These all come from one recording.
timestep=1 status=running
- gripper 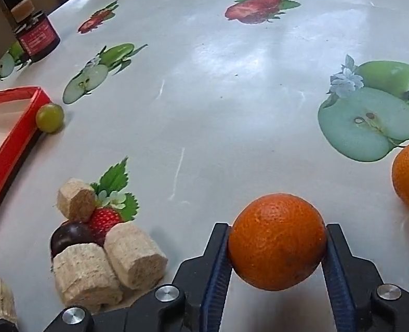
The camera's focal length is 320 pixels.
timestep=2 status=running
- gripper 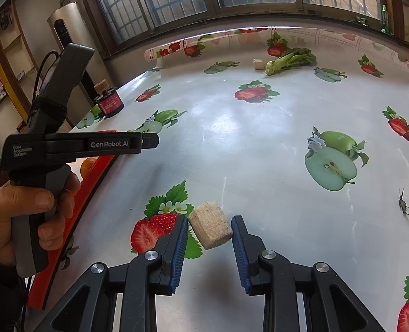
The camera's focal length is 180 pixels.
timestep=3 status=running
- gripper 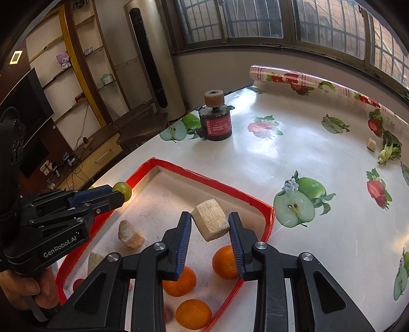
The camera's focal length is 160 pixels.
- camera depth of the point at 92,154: 1300mm
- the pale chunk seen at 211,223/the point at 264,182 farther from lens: the point at 264,182
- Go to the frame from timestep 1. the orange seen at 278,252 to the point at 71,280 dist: 97mm
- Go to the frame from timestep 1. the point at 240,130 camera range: 192mm
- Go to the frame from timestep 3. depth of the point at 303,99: 356mm
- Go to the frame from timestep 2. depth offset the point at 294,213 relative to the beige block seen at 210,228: 31mm
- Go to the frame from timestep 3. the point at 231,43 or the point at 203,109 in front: the point at 203,109
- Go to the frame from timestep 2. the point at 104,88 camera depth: 355mm
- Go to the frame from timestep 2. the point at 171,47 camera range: 453mm
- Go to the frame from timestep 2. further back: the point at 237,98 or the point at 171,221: the point at 237,98
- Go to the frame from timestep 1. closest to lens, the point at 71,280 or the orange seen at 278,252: the orange seen at 278,252
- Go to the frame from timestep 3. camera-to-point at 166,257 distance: 72mm
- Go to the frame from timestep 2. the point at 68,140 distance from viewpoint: 103mm
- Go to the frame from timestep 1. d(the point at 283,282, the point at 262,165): 82mm
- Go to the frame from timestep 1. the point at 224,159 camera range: 183mm
